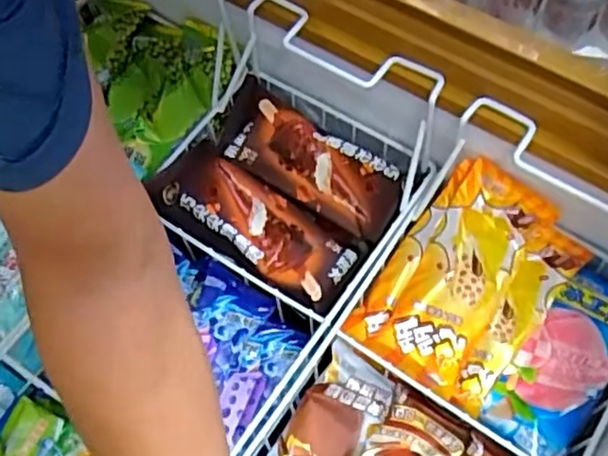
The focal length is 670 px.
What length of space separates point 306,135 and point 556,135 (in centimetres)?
22.6

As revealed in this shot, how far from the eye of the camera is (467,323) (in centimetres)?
54.6

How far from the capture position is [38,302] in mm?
378

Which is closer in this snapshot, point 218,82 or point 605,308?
point 605,308

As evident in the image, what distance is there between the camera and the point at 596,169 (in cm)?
50.5

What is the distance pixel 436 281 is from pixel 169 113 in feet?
1.011

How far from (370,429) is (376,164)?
235 millimetres

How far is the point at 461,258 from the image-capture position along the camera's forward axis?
0.549m

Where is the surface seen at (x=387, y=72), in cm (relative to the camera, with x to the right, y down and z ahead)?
(6.9, -12.9, 55.8)

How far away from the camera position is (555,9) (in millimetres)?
758

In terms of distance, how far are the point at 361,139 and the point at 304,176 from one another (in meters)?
0.066

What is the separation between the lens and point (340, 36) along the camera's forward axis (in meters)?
0.575

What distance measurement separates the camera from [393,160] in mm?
629

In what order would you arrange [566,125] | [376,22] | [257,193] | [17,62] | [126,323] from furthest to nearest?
[257,193]
[376,22]
[566,125]
[126,323]
[17,62]

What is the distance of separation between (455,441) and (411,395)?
4.9cm

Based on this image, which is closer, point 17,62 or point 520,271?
point 17,62

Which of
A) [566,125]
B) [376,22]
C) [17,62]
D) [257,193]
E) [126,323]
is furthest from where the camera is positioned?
[257,193]

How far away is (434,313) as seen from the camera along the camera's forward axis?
21.35 inches

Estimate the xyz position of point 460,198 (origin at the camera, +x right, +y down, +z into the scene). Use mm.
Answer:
(134, -26, 576)

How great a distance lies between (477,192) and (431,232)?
5.2 centimetres

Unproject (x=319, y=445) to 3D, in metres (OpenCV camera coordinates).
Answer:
(0.013, 0.176, 0.545)

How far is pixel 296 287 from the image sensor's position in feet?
1.915
